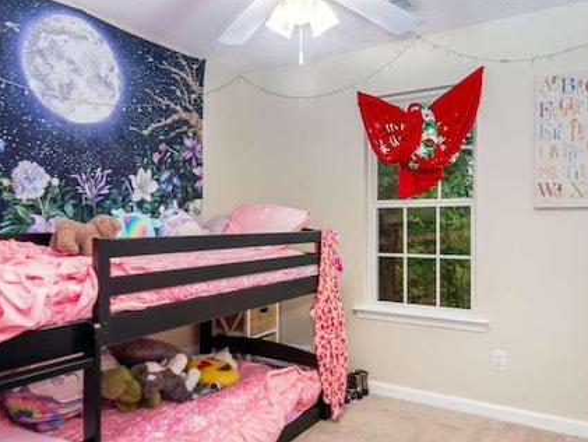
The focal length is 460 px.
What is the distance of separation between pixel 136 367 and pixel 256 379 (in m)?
0.67

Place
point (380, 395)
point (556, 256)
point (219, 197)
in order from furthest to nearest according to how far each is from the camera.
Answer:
1. point (219, 197)
2. point (380, 395)
3. point (556, 256)

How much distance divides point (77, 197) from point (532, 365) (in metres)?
2.84

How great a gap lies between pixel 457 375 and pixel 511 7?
7.32 ft

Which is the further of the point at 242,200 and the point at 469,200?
the point at 242,200

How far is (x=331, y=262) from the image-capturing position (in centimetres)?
289

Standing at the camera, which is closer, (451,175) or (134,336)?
(134,336)

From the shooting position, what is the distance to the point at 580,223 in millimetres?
2540

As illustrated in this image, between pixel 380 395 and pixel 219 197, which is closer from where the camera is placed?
pixel 380 395

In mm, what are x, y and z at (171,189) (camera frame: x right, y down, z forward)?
(-873, -223, 3335)

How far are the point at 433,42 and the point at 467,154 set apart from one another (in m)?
0.76

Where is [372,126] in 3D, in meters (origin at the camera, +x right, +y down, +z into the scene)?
(0.54, -0.65, 3.17)

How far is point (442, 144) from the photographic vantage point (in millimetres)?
2924

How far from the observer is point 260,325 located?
135 inches

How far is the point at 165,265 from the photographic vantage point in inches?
76.8

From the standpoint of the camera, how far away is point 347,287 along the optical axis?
132 inches

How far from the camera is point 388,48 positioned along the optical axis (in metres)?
3.18

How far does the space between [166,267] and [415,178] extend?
1.84 metres

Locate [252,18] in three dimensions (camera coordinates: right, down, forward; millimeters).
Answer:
(-191, -928, 2150)

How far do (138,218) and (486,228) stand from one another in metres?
2.06

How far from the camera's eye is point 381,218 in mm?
3310

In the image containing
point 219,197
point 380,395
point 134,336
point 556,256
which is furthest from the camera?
point 219,197

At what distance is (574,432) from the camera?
98.8 inches
